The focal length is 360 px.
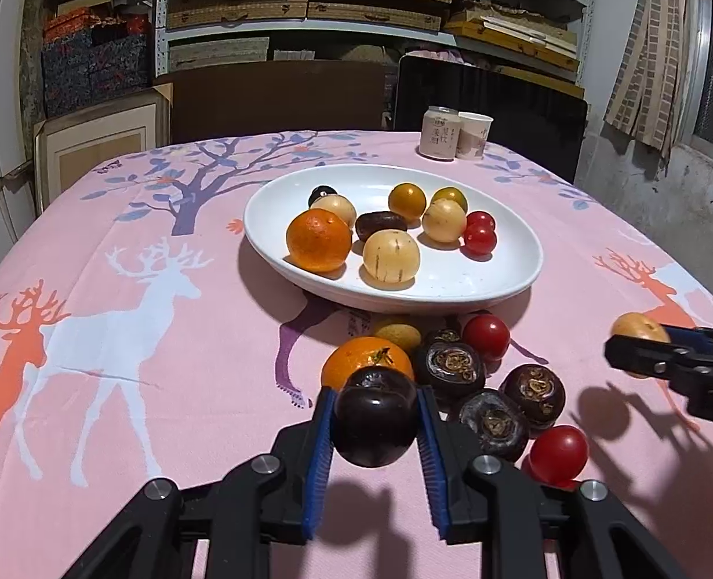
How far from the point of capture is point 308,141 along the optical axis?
59.3cm

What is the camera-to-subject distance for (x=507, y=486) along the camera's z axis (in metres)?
0.06

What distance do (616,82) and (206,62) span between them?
1.78 meters

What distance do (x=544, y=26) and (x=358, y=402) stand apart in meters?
1.86

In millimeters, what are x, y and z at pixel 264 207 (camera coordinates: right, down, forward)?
(-82, -73, 305)

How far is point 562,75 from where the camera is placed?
4.360 ft

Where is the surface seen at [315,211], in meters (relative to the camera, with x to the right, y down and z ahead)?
(-0.030, -0.055, 0.249)

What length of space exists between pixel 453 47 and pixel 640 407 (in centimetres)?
158.2

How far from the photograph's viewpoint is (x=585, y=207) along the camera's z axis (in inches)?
18.35

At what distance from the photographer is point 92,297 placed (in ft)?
0.74

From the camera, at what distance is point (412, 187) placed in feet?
1.07

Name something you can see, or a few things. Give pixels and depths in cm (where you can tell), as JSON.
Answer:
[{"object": "white oval plate", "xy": [508, 276], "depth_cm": 27.5}, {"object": "dark purple round fruit", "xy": [375, 417], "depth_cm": 9.8}, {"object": "small yellow fruit", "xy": [397, 332]}]

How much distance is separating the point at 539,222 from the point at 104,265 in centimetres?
48.7

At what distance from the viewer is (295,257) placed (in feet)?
0.81

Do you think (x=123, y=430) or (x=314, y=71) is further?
(x=314, y=71)

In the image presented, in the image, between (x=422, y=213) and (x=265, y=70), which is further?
(x=265, y=70)

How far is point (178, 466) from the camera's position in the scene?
0.14 meters

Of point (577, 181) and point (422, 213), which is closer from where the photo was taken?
point (422, 213)
